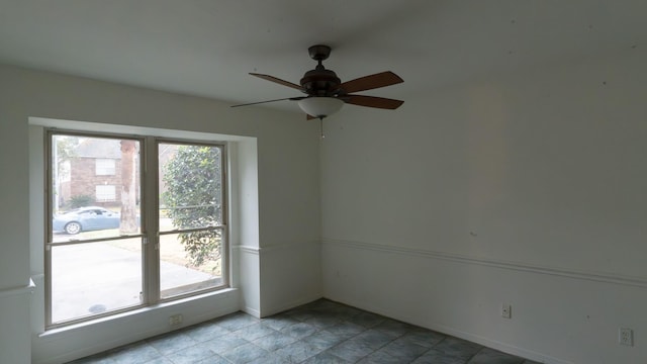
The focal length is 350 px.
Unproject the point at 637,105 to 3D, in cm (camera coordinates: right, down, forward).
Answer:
(237, -58, 261)

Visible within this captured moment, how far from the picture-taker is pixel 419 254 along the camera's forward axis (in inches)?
152

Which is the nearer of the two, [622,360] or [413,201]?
[622,360]

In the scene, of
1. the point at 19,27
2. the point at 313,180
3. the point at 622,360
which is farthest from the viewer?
the point at 313,180

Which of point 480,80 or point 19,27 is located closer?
point 19,27

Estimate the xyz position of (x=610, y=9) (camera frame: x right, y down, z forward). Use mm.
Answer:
(1677, -1009, 2025)

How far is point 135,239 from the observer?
3.81 meters

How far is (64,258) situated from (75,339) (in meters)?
0.76

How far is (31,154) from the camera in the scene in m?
3.14

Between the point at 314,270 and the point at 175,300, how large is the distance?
181cm

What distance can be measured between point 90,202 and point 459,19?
3.66 m

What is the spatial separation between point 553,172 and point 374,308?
2.49m

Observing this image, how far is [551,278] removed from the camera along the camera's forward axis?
2.99m

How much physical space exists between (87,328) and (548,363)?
13.8 ft

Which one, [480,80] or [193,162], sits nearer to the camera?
[480,80]

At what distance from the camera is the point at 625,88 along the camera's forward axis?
2.66 metres

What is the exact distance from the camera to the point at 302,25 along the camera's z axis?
214cm

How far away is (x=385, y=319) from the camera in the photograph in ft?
13.4

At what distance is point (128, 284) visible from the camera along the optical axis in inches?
147

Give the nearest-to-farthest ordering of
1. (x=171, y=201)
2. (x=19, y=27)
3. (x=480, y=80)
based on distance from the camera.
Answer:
1. (x=19, y=27)
2. (x=480, y=80)
3. (x=171, y=201)

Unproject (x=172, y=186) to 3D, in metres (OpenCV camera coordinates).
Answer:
(-1.77, 0.05, 4.06)

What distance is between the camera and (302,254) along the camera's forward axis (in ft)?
15.4

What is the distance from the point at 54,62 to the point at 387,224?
3.53m
